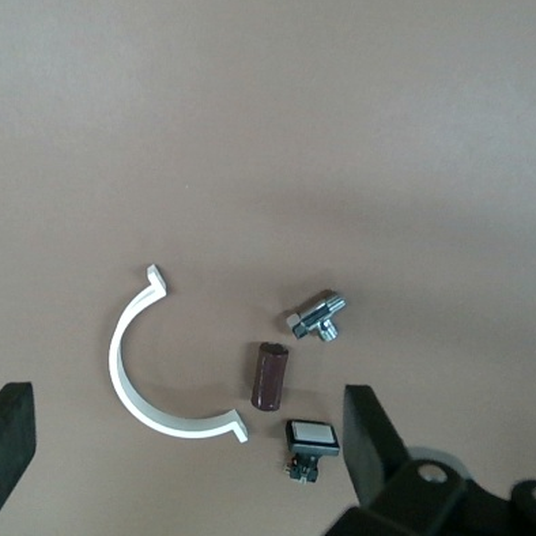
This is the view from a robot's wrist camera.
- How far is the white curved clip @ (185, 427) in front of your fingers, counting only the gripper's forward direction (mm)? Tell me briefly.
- Something like 351 mm.
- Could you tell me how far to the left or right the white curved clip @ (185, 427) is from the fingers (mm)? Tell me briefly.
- Roughly 27 mm left.
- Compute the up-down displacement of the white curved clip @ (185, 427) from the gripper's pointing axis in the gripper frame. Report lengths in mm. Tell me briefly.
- Should be 183 mm down.
